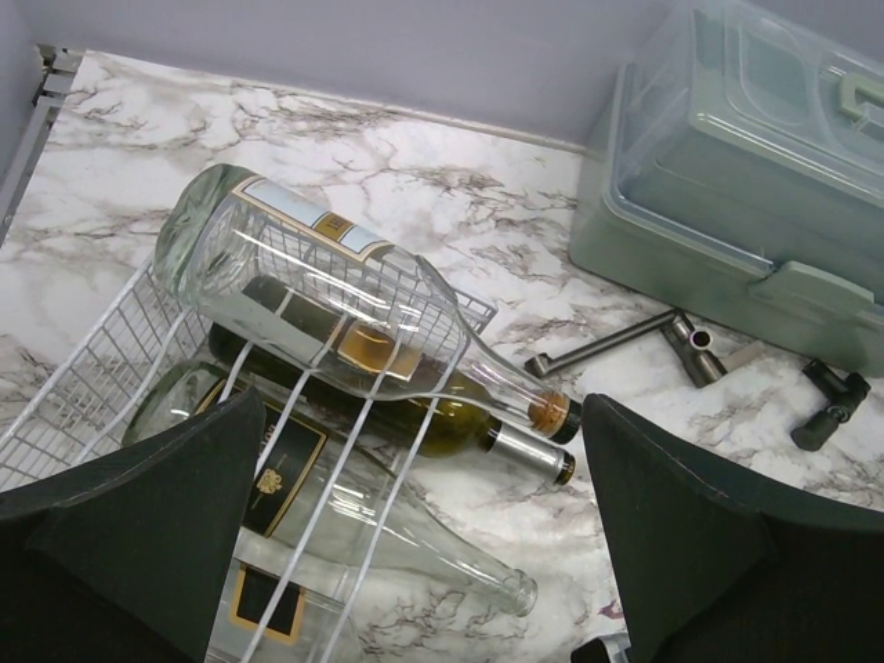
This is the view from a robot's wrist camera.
If the arm must approach the dark label near (256, 586) from the side without crossing over the green wine bottle near (462, 427) in the image, should it come from the left or right?
left

If the green wine bottle near (462, 427) slid into the dark label near (256, 586), which way would the dark label near (256, 586) get knocked from the camera's view, left or right?
left

For the part of the rack near (75, 421) to be deleted by the crop, which half of the frame should be trimmed off, left or right?
left

